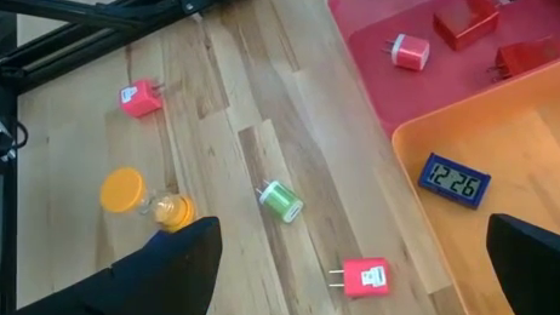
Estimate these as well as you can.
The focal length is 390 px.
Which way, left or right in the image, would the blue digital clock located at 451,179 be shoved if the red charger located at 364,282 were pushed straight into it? Right
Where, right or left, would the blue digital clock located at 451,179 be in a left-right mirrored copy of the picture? Left
